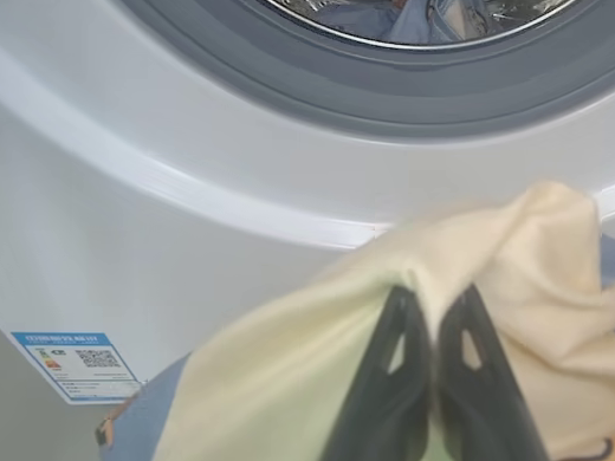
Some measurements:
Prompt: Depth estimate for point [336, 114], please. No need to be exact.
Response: In this image, the depth of point [336, 114] is roughly 0.31 meters.

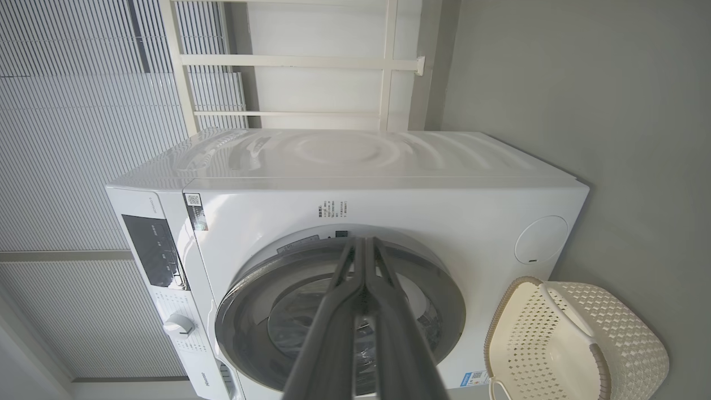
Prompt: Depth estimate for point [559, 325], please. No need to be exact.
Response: In this image, the depth of point [559, 325] is roughly 0.53 meters.

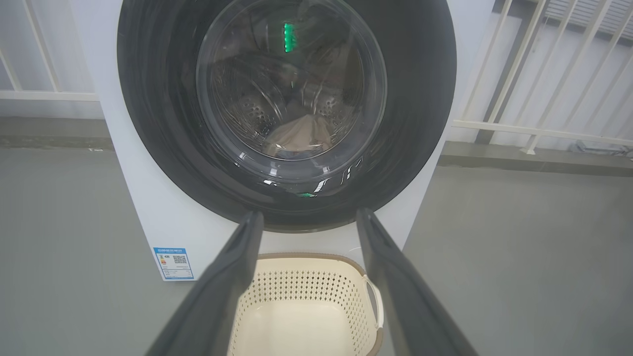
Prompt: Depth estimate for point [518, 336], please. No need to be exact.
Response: In this image, the depth of point [518, 336] is roughly 0.51 meters.

